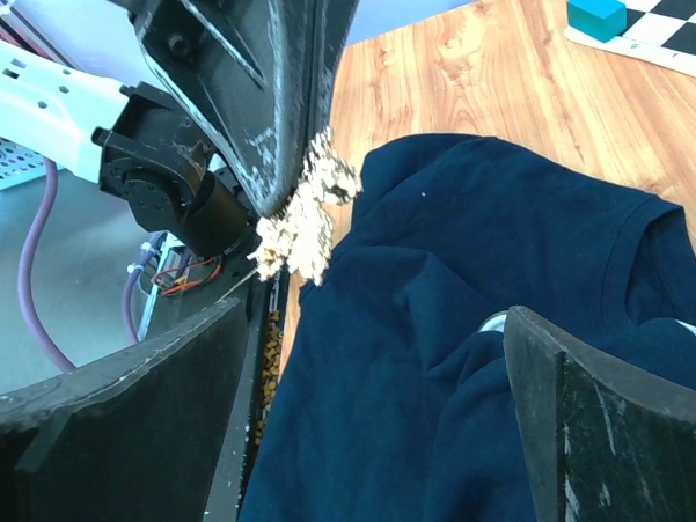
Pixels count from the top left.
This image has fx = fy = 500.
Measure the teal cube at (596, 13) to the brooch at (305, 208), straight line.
I get 418 mm.
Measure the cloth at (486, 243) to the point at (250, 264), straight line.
I get 208 mm.
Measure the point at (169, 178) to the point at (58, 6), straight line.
I get 405 mm.
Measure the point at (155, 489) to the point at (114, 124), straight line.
I get 324 mm.
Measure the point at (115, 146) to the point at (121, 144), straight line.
I get 4 mm.
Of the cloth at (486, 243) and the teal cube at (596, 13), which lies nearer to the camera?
The cloth is in front.
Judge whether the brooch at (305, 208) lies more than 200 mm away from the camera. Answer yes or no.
No.
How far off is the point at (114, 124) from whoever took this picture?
361 mm or so.
